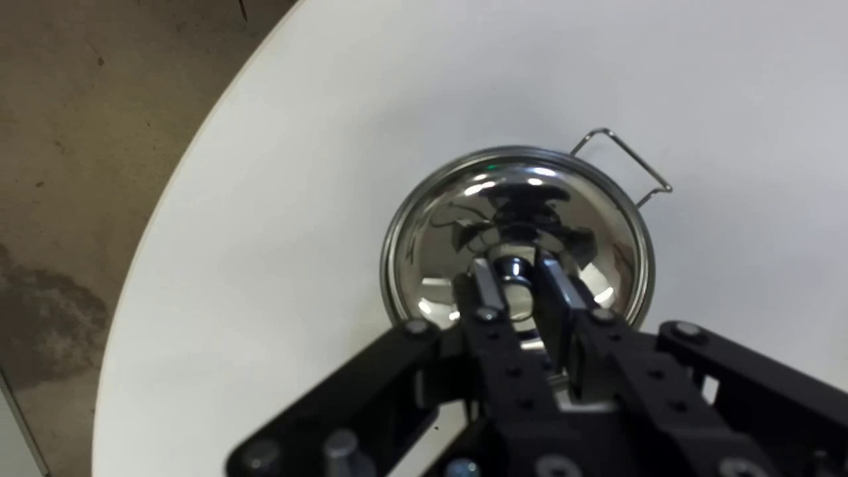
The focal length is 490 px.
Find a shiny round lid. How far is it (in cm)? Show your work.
Position in the image: (517, 199)
Edges: (390, 225), (653, 258)
Apparent size = sqrt((653 - 390)**2 + (258 - 225)**2) = 265 px
Physical size ~ 9.7 cm
Depth = focal length * physical size / apparent size = 490 * 9.7 / 265 = 17.9 cm
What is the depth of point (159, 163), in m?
1.048
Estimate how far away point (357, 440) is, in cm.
8.9
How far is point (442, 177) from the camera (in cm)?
17.5
